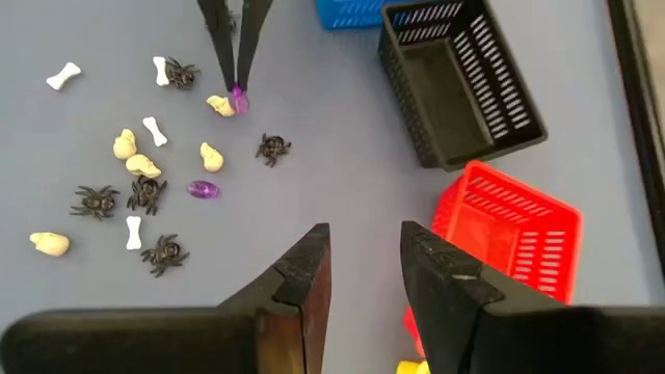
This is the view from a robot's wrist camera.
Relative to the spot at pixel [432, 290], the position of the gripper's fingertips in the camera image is higher.
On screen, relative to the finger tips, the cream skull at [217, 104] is higher.
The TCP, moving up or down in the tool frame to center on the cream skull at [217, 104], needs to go 21 millimeters up.
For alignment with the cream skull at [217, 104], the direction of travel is left.
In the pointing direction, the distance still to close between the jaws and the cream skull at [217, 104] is 193 millimeters.
